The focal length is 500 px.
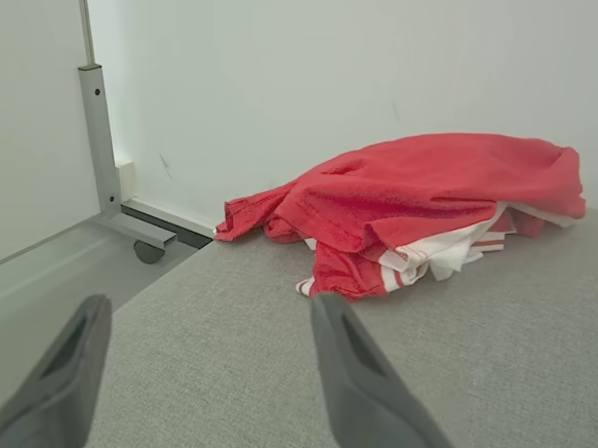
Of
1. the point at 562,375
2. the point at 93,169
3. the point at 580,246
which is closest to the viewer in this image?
the point at 562,375

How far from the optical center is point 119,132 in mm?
1060

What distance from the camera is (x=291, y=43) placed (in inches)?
32.54

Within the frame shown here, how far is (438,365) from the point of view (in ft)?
1.03

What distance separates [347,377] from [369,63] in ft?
2.45

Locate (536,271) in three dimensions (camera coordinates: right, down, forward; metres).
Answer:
(0.175, 0.037, 0.405)

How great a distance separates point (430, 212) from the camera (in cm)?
36.1

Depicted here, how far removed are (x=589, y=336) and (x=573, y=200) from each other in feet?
0.41

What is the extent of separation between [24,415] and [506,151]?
0.42 meters

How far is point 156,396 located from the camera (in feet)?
0.96

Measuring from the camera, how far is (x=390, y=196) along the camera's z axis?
1.170 ft

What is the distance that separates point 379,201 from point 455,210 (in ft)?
0.17

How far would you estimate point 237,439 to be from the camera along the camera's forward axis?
26.9 centimetres

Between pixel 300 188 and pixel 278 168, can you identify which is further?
pixel 278 168

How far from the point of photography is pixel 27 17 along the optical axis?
2.605 ft

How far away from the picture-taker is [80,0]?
0.87 metres

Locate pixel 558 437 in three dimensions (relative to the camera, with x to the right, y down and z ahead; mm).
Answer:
(136, 113, 274)

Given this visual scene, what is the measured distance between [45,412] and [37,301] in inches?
39.95

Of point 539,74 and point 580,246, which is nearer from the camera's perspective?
point 580,246

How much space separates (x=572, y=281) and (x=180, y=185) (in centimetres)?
78.1

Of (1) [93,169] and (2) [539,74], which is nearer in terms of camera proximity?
(2) [539,74]

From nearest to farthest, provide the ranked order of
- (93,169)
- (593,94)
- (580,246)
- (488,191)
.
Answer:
1. (488,191)
2. (580,246)
3. (593,94)
4. (93,169)

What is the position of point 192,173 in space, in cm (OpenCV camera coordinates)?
(-21.4, -10.1, 100.6)
